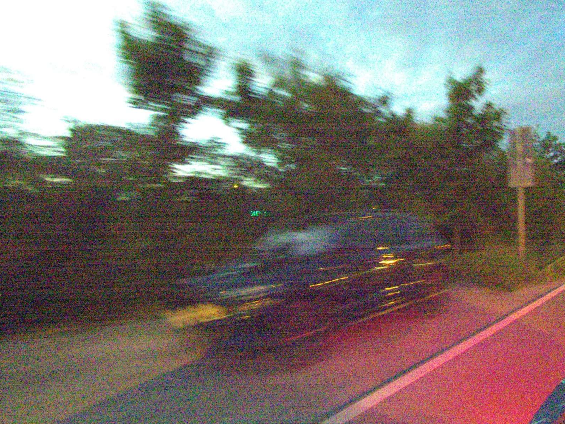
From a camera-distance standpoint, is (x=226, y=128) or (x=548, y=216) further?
(x=548, y=216)

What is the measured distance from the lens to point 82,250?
7674 millimetres

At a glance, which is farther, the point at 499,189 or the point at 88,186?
the point at 499,189

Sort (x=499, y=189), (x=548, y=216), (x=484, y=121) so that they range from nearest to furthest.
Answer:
(x=484, y=121)
(x=499, y=189)
(x=548, y=216)

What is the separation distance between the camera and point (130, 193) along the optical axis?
690cm

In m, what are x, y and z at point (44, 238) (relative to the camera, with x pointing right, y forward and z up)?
(-4.34, 6.51, -0.47)

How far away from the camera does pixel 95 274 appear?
7.50 m

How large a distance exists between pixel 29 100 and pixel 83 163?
1428 millimetres

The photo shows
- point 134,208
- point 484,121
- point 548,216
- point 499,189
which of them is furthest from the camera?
point 548,216

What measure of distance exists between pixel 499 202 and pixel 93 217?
622 inches

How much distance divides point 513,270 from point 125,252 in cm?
847

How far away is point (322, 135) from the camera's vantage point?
8.60 m

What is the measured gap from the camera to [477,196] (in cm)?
1604

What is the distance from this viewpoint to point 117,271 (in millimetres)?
7362

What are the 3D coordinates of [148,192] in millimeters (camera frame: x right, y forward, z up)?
(-2666, 7023, 372)

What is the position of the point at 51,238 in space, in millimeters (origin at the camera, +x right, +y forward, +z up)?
(-4396, 6792, -488)

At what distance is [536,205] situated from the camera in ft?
55.1

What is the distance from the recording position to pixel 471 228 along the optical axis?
14035mm

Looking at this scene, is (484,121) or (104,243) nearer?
(104,243)

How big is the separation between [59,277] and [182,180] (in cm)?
340

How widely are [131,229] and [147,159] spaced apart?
1433mm

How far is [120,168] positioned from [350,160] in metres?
6.02

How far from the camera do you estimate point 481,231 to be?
1403 centimetres
